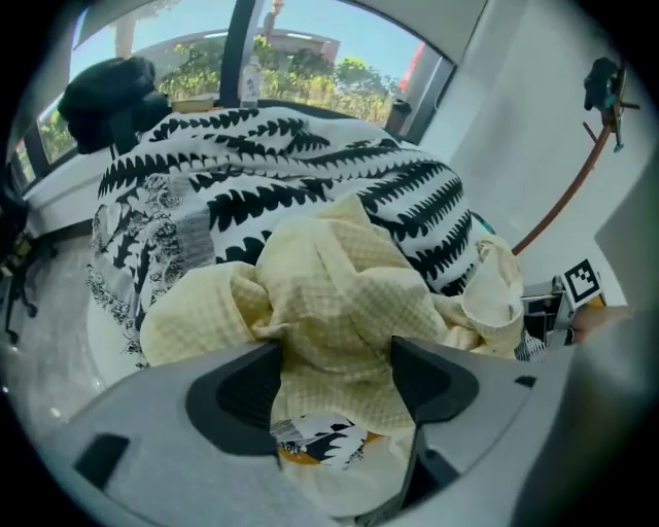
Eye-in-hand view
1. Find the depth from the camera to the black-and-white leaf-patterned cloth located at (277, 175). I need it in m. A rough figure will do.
Roughly 0.21 metres.
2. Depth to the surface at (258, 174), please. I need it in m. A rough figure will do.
That's 0.20 metres.
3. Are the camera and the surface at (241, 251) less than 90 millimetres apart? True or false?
false
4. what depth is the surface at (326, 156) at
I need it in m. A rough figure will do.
Its depth is about 0.24 metres.
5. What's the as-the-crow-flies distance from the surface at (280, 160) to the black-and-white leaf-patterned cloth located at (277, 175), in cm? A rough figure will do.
Estimated: 3 centimetres.
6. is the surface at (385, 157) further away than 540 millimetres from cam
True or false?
false
